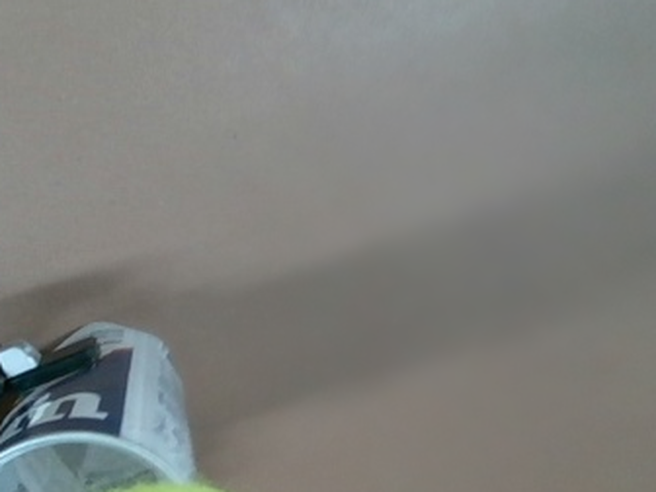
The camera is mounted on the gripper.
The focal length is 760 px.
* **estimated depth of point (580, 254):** 44.9cm
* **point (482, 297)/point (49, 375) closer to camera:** point (49, 375)
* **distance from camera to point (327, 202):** 41.4cm
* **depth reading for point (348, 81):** 40.9cm
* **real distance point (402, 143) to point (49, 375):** 22.3cm
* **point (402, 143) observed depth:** 41.9cm
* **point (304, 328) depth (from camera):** 42.0cm
